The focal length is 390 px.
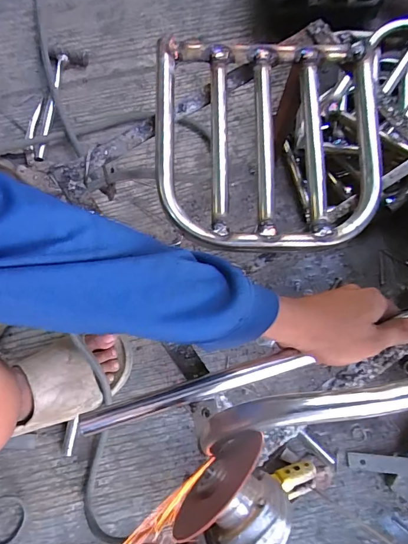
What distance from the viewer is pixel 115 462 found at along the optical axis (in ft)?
1.99

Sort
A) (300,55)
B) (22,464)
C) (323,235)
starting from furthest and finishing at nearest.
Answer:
1. (22,464)
2. (300,55)
3. (323,235)

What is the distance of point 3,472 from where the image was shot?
583 millimetres

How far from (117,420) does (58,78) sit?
0.71 meters

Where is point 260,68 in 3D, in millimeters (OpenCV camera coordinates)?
(61, -230, 457)

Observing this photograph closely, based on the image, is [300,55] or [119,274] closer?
[119,274]

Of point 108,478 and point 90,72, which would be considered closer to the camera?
point 108,478

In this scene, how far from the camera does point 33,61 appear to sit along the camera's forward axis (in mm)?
789

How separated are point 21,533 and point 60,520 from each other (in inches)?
2.46

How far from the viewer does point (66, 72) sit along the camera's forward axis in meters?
0.79

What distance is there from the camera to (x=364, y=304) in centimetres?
36.0

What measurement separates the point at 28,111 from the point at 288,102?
510 millimetres

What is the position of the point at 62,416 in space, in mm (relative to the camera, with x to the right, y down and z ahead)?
(-220, 224, 571)

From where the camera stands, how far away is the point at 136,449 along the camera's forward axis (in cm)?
61.6

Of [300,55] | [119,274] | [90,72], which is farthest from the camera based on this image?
[90,72]

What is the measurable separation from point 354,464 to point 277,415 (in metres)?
0.45

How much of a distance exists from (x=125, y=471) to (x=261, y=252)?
1.432 ft

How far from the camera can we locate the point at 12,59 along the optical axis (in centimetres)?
79.4

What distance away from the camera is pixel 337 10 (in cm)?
80.1

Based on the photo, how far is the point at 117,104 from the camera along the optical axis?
31.04 inches

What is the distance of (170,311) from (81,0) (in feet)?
2.93

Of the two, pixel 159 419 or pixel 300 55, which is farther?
pixel 159 419

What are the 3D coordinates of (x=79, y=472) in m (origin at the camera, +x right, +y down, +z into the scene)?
(-0.203, 0.326, 0.598)
